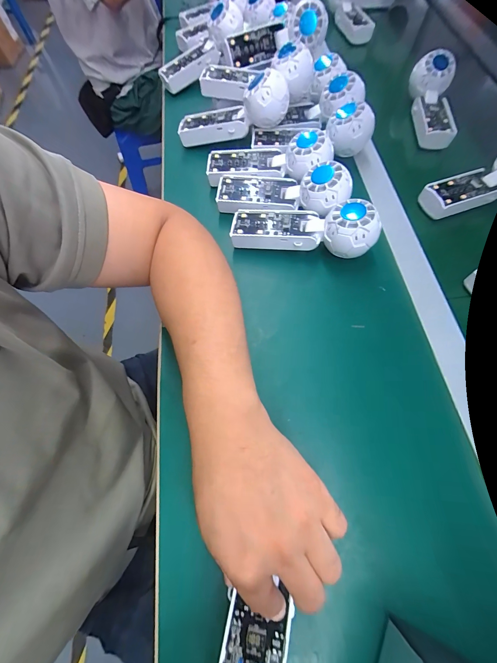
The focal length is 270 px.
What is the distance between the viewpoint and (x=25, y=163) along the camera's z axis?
0.184 meters

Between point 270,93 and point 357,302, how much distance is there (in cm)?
29.9

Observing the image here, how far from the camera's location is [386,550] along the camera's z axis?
236 mm

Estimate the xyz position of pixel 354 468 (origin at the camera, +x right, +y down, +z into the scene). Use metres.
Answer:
(0.107, 0.139, 0.273)

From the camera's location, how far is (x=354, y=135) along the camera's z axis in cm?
36.5

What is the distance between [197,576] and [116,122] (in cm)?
121.5

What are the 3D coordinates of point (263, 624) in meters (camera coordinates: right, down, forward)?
(0.011, 0.211, 0.194)

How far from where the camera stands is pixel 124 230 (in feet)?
0.763

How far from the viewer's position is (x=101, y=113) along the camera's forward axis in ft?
2.987

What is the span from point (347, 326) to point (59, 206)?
0.947ft

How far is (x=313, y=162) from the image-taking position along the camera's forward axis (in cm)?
34.4

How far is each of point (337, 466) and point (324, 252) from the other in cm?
24.7

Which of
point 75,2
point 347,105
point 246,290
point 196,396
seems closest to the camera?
point 196,396

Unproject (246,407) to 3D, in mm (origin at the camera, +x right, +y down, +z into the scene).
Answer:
(-2, 54, 193)

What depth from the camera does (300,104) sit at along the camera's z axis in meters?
0.432

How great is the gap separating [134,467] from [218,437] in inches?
8.29

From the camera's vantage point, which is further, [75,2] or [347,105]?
[75,2]

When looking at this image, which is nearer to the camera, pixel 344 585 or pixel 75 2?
pixel 344 585

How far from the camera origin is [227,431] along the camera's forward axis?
0.591 ft

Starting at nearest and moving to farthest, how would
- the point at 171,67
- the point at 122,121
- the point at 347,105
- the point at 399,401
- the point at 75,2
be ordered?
the point at 399,401 < the point at 347,105 < the point at 171,67 < the point at 75,2 < the point at 122,121

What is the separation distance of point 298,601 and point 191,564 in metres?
0.117

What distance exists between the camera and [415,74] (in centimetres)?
45.9

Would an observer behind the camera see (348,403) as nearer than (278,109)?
Yes
